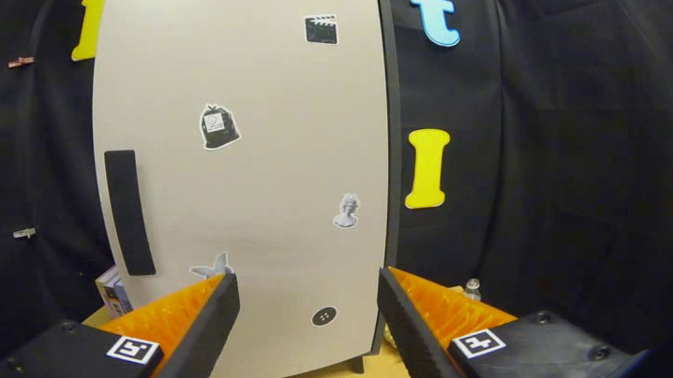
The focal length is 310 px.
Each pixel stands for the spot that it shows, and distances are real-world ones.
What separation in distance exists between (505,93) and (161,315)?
128.0 centimetres

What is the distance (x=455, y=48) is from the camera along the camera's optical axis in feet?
3.13

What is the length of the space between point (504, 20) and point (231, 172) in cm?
125.6

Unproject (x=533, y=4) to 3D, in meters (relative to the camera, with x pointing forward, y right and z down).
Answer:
(0.769, 0.785, -0.742)

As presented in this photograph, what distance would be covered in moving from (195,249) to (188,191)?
7.1 centimetres

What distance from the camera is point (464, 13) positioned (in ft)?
3.03

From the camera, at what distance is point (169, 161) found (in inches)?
10.03

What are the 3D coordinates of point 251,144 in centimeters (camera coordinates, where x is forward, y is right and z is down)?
(29.5, -8.4, -5.0)

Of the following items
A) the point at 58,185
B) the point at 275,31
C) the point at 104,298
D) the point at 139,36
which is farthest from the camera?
the point at 58,185

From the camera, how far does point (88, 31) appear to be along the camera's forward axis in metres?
0.63

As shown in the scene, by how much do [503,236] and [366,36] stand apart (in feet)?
3.64

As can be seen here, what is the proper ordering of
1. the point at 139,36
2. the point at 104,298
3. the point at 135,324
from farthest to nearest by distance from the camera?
the point at 104,298
the point at 139,36
the point at 135,324

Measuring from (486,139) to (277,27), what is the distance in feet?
3.29

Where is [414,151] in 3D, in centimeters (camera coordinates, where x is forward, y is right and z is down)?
(102.8, 27.1, -14.3)

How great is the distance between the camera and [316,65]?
12.25 inches

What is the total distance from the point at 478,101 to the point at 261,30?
98.0 centimetres

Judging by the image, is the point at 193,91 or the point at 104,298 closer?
the point at 193,91

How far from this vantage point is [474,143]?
105.4 centimetres

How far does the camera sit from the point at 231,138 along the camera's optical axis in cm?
28.3

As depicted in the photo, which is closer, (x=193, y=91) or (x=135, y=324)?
(x=135, y=324)

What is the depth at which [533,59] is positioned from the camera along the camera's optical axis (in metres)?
0.87

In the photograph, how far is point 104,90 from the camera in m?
0.20

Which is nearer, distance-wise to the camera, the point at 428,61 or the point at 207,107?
the point at 207,107
